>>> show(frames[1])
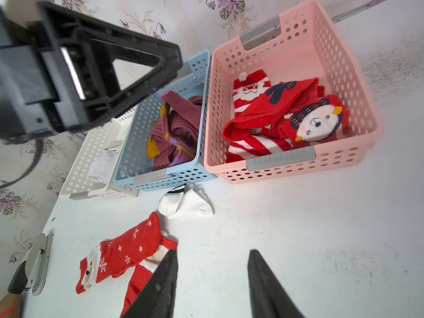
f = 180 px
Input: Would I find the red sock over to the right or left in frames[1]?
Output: Left
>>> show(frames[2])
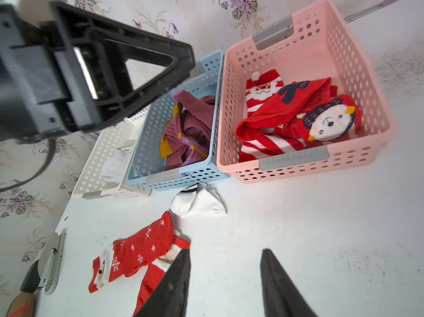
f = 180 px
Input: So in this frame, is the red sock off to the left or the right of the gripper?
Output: Left
